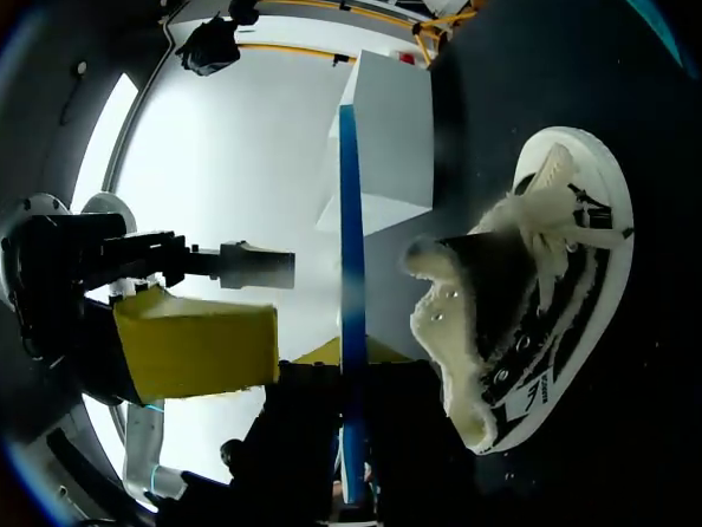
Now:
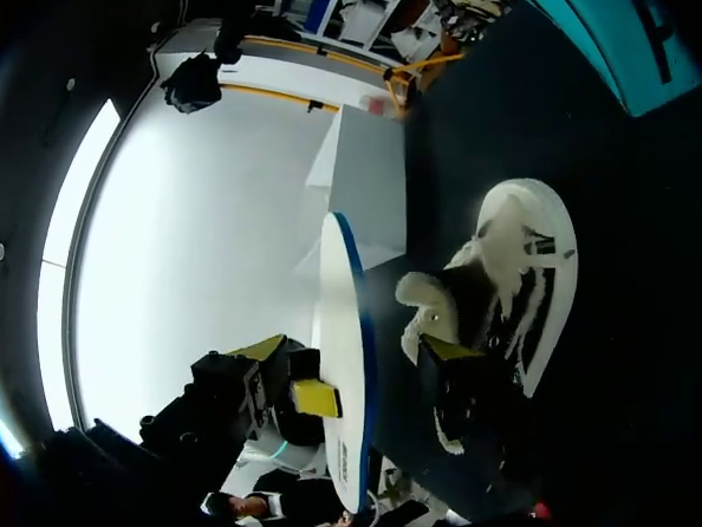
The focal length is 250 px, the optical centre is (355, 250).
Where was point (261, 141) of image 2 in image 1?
[285, 97]
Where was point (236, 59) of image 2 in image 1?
[254, 20]
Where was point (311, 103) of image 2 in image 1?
[336, 57]
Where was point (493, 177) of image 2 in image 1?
[531, 128]
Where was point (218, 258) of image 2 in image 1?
[243, 215]
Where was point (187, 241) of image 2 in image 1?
[211, 200]
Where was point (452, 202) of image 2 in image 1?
[482, 155]
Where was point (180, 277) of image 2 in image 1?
[204, 236]
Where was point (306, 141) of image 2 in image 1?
[332, 95]
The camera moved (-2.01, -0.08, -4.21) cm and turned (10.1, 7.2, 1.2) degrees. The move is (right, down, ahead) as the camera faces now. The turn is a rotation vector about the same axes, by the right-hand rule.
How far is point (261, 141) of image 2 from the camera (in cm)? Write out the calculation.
Same point in image 1: (285, 97)
Lens distortion: too large to triangulate
Estimated depth ≈ 158.4 cm
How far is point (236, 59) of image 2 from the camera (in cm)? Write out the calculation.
Same point in image 1: (254, 20)
Lens distortion: too large to triangulate
Estimated depth ≈ 132.4 cm
